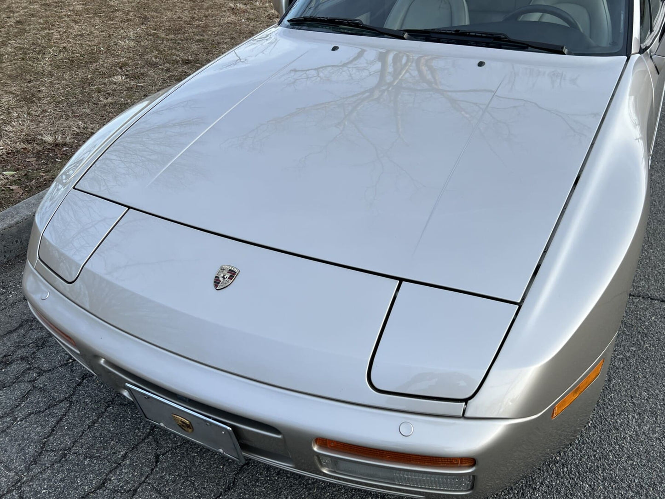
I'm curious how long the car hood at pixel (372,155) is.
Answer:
I make the car hood at pixel (372,155) about 1.23 m.
